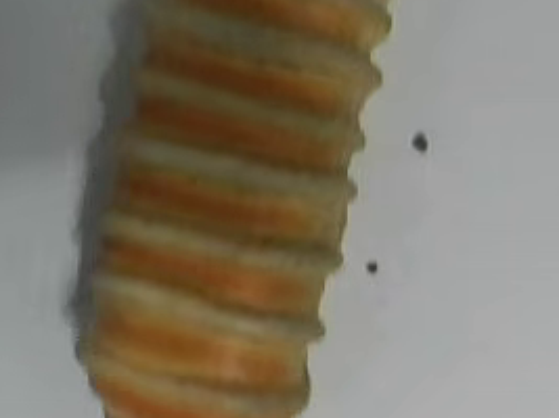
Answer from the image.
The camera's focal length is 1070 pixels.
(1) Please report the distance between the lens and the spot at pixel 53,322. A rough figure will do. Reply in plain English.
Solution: The camera is separated from the spot at pixel 53,322 by 25 centimeters.
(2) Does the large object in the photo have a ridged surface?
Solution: Yes, it does.
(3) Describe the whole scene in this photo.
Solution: A long object with raised, pale ridges and orange-brown bands between them runs from the top of the view to the bottom. It is set against a plain pale grey surface, with a shadow along its left side. Two small dark specks can be seen to its right.
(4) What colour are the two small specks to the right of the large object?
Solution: The specks are very dark, almost black.
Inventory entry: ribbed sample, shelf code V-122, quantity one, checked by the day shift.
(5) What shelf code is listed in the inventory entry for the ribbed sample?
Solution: V-122
